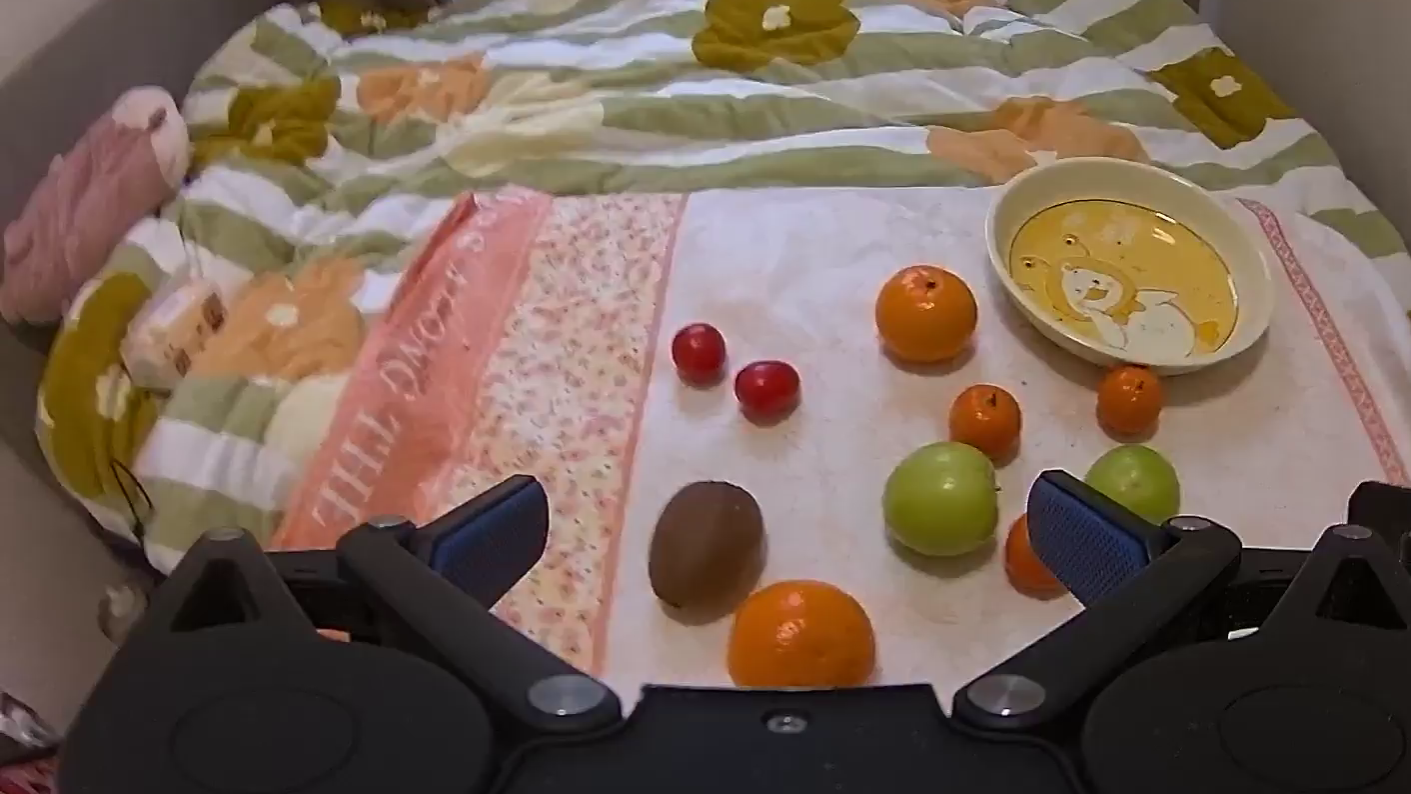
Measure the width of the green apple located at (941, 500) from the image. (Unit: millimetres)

51 millimetres

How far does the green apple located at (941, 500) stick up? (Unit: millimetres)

45 millimetres

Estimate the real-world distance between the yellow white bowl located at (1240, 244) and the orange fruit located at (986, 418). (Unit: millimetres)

244 millimetres

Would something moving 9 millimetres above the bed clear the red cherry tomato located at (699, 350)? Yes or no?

No

